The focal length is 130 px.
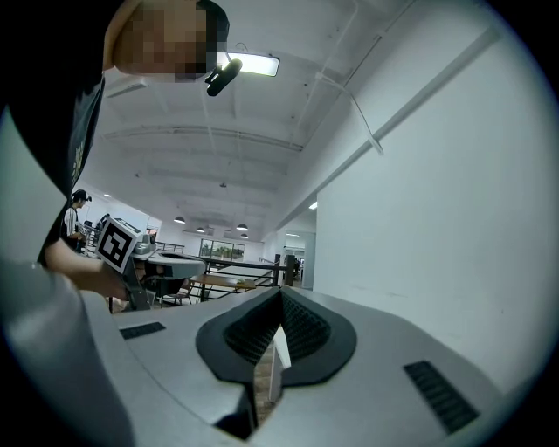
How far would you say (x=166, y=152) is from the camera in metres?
2.833

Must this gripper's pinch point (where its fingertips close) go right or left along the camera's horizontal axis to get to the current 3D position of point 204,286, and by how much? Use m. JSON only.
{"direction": "left", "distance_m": 1.463}

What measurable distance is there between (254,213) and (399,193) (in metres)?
6.108

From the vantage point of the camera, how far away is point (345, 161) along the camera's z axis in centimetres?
114.6

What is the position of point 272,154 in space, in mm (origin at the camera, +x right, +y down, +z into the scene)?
(-214, -1673, 3060)

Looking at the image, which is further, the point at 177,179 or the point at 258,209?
the point at 258,209

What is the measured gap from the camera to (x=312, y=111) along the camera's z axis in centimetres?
178.1

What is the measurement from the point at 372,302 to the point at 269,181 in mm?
4156

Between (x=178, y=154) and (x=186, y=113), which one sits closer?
(x=186, y=113)

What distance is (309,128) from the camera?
6.932 ft

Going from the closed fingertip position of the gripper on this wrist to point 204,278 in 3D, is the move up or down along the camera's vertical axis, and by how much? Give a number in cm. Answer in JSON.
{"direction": "down", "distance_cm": 91.4}

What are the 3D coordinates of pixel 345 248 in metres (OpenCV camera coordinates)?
(0.566, 0.233, 1.091)

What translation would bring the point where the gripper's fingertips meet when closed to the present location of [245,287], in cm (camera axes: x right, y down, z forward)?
(-53.1, 93.5, 172.5)

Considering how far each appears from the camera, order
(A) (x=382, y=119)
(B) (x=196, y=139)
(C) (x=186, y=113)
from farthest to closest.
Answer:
(B) (x=196, y=139), (C) (x=186, y=113), (A) (x=382, y=119)

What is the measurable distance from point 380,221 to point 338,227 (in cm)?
48.0

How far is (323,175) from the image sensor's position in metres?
1.533

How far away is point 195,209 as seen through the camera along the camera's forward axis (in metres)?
5.485

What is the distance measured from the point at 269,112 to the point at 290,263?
2892 millimetres

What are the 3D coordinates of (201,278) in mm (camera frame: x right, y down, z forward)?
(-1372, 957, 1954)

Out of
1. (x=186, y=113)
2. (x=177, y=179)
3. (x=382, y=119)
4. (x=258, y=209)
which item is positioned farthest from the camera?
(x=258, y=209)

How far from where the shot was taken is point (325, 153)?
1.639m

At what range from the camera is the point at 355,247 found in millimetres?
979

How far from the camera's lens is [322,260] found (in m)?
1.416

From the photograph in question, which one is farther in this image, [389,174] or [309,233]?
[309,233]

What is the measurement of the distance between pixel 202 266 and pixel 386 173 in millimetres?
1117

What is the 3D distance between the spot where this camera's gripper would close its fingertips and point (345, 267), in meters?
1.136

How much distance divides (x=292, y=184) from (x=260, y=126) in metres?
1.411
